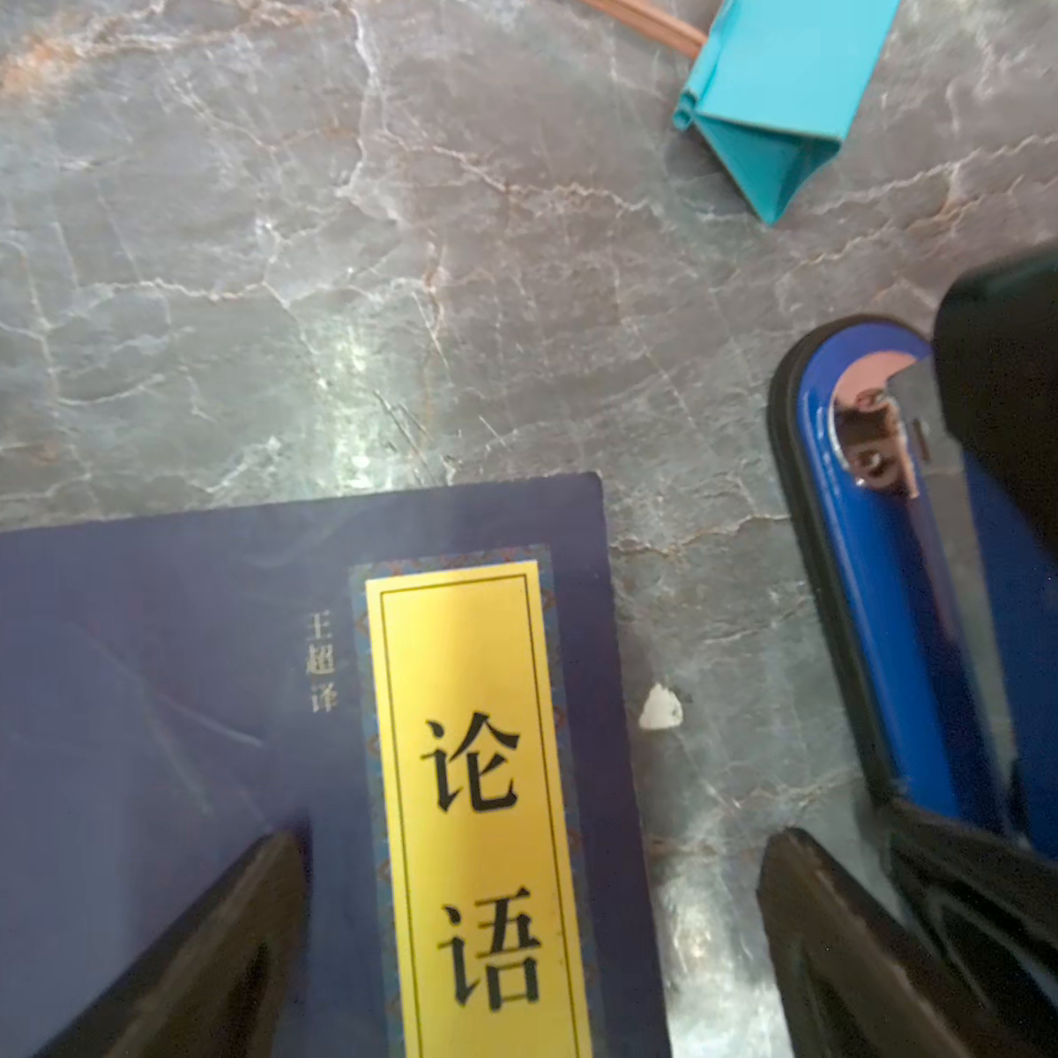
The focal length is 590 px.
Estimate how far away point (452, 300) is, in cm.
12.0
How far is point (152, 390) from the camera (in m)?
0.111
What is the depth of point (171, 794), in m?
0.101
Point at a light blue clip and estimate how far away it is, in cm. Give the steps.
Location: (787, 60)
Edge pixels: (698, 55), (852, 120)
Size in pixels = √((852 − 698)² + (120 − 55)²) = 167 px
Real size ≈ 3.1 cm
Depth = focal length × real size / size in pixels = 590 × 3.1 / 167 = 11.0 cm
